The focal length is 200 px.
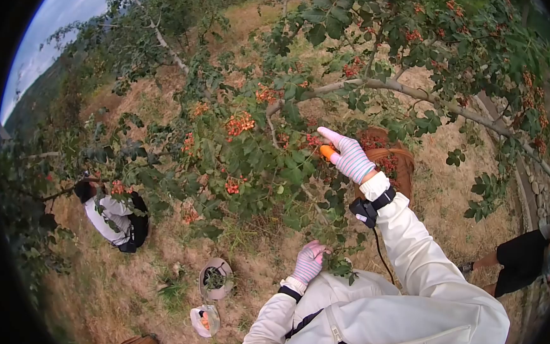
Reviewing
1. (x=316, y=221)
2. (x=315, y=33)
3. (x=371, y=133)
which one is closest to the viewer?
(x=315, y=33)

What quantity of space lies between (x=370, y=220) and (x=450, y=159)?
13.84 inches

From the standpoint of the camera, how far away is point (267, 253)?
141.9 centimetres

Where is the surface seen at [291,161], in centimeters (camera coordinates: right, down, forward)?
(3.8, -2.4, 46.3)

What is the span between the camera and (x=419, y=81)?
228.6 cm

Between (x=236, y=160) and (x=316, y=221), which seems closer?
(x=236, y=160)

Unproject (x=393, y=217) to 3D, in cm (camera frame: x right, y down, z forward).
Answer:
(22.8, 9.2, 32.0)

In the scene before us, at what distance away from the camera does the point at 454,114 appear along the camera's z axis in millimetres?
395

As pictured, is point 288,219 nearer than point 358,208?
No

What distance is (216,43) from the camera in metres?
3.490

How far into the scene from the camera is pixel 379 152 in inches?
25.66

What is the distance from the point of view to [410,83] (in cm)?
226.1

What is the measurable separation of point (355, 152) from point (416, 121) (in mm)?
180

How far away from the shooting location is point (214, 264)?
1353 mm

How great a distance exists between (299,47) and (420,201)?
3.043 meters

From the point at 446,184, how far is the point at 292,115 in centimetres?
203.0

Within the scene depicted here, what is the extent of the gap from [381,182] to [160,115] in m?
3.239

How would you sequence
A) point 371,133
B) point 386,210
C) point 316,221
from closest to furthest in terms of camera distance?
1. point 386,210
2. point 316,221
3. point 371,133

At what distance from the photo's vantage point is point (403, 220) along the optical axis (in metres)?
0.313

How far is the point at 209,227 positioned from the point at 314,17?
504 mm

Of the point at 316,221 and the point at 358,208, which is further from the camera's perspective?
the point at 316,221

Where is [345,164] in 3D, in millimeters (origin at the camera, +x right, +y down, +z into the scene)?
(144, -14, 384)

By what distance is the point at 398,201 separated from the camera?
326 mm
